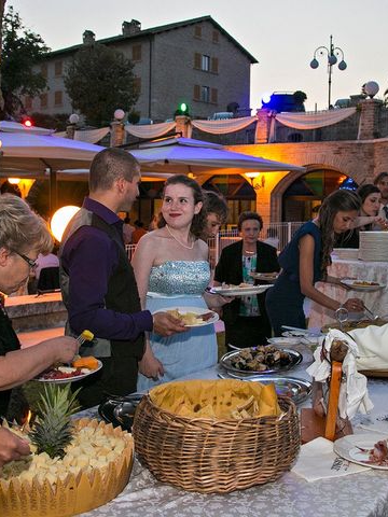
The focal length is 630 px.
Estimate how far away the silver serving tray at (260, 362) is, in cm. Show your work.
Edge pixels: (219, 365), (302, 355)
True size ~ 39.2 cm
Size in pixels = sqrt((302 - 219)**2 + (365 - 355)**2) = 84 px
Distance from the camera = focal length * true size / size in pixels = 630 * 39.2 / 84 = 294.0 cm
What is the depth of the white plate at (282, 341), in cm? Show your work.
Edge pixels: (268, 341), (300, 341)
True size ~ 17.2 cm
Size in pixels = 300 - 268 = 32 px
Distance from the camera = focal length * true size / size in pixels = 630 * 17.2 / 32 = 338.6 cm
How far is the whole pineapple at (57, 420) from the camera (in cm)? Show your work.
Edge pixels: (67, 383), (50, 457)
True size ~ 20.7 cm
Size in pixels = sqrt((67 - 50)**2 + (457 - 383)**2) = 76 px
Distance from the camera = focal length * true size / size in pixels = 630 * 20.7 / 76 = 171.6 cm
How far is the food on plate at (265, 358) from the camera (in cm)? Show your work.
Edge pixels: (231, 359), (292, 359)
True size ~ 28.5 cm
Size in pixels = 292 - 231 = 61 px
Distance from the camera = focal length * true size / size in pixels = 630 * 28.5 / 61 = 294.3 cm
